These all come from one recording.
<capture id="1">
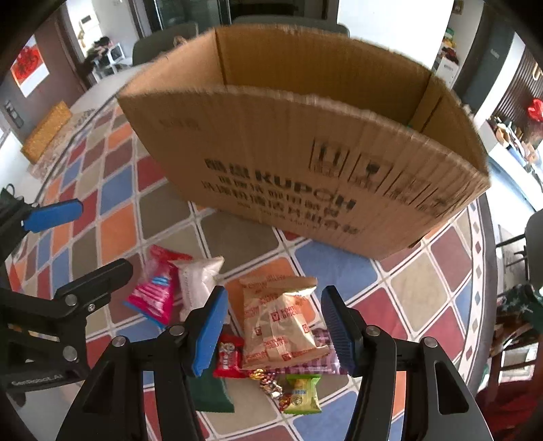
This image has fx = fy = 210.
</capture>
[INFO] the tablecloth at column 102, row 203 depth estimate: 23.2 cm
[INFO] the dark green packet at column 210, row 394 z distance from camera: 14.1 cm
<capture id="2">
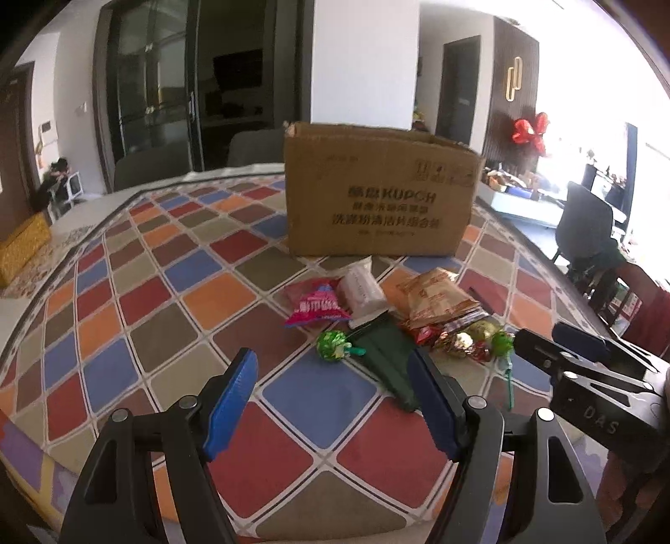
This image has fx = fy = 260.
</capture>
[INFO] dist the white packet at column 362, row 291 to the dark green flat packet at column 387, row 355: 6.6 cm
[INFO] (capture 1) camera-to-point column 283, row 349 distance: 13.3 cm
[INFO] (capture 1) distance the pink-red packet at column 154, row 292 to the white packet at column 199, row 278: 4.8 cm
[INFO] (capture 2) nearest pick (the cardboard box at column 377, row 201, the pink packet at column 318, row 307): the pink packet
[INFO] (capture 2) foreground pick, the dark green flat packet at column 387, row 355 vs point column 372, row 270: the dark green flat packet at column 387, row 355
